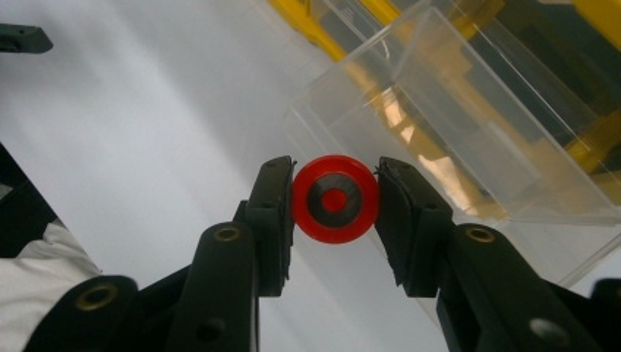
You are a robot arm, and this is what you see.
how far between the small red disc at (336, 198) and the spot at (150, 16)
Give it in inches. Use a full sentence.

In the real scene, the small red disc at (336, 198) and the spot at (150, 16) are separated by 14.0 inches, point to point.

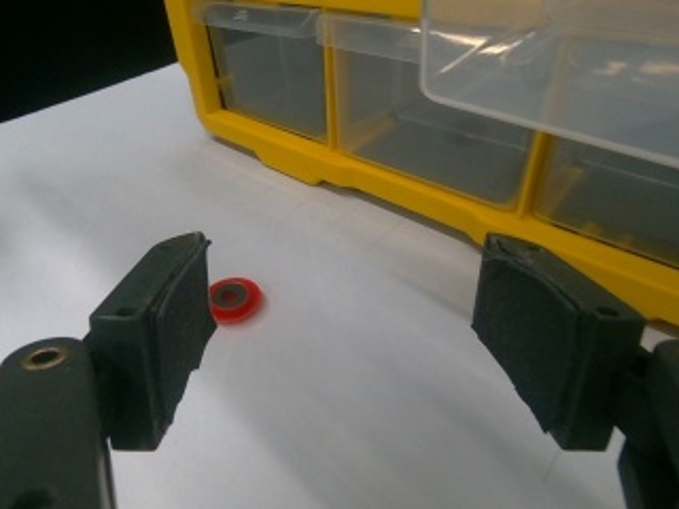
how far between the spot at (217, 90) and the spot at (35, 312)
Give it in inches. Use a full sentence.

In the real scene, the spot at (217, 90) and the spot at (35, 312) are separated by 8.2 inches, point to point.

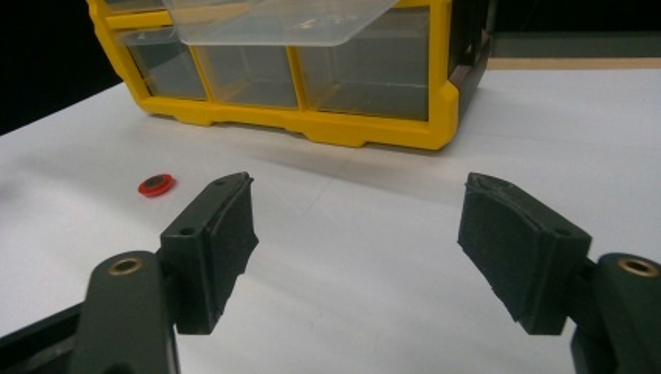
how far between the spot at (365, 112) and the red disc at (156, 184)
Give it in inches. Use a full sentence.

In the real scene, the spot at (365, 112) and the red disc at (156, 184) are separated by 7.5 inches, point to point.

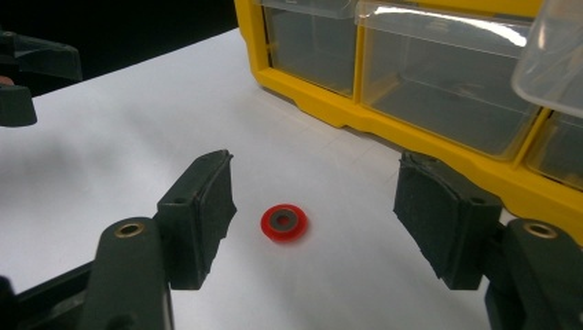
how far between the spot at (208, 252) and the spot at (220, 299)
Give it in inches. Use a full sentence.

In the real scene, the spot at (208, 252) and the spot at (220, 299) are separated by 3.8 inches, point to point.

